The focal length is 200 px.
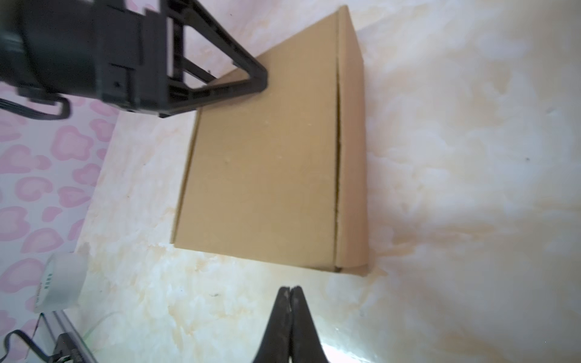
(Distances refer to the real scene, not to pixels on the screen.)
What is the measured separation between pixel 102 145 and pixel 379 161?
0.767 metres

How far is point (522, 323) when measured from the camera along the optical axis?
0.302 ft

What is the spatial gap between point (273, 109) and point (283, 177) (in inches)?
2.05

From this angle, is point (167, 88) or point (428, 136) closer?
point (167, 88)

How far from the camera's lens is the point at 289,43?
0.505 feet

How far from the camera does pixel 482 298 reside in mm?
101

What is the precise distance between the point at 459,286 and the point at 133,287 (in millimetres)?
375

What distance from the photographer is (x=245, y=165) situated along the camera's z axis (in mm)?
150

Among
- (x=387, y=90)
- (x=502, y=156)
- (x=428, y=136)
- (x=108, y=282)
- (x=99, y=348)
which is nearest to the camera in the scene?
(x=502, y=156)

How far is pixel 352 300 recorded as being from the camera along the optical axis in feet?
0.434

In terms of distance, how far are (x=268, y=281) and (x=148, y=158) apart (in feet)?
1.107

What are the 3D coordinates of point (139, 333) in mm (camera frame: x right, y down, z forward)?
(-188, 178, 255)

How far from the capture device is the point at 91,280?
381mm

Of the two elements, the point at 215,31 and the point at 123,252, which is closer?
the point at 215,31

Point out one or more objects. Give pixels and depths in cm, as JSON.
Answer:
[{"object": "paper box", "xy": [267, 163], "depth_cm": 13.8}]

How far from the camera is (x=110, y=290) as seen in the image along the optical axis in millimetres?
328

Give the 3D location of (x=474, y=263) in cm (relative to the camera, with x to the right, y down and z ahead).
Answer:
(9.7, 4.0, 10.5)

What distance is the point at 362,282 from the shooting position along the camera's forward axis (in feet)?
0.433
